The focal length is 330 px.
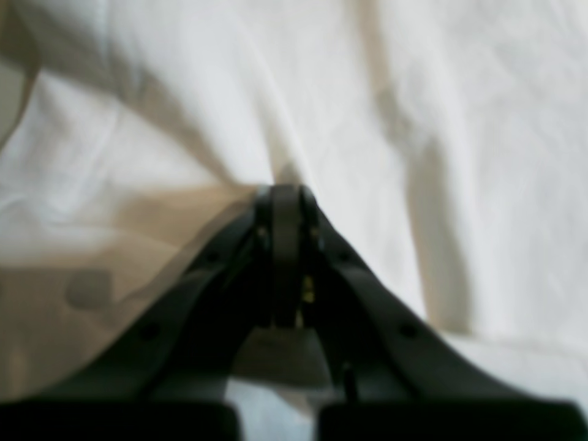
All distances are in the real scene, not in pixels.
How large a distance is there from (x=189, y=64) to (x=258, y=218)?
7.0 centimetres

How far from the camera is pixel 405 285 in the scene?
13.5cm

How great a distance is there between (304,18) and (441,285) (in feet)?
0.403

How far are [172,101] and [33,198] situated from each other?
0.063 m

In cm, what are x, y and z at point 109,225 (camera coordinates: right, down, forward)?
(-7.1, 0.2, 12.5)

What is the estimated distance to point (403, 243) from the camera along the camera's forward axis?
136 mm

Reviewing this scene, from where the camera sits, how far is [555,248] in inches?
5.77

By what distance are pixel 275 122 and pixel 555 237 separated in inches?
5.13

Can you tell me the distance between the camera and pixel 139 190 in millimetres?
125

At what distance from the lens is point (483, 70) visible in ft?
0.485

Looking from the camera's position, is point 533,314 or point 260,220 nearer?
point 260,220

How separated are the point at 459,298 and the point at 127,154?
0.144 m

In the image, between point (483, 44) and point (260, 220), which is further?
point (483, 44)

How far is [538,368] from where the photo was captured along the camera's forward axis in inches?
5.58

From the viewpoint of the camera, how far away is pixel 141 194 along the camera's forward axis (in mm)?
125

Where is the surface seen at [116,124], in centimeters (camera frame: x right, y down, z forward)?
(-6.8, -3.7, 12.5)

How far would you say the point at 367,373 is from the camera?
0.070 meters

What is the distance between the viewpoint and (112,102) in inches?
4.95

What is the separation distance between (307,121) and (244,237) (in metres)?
0.062

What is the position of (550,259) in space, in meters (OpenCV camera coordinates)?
(0.110, 0.017, 0.146)
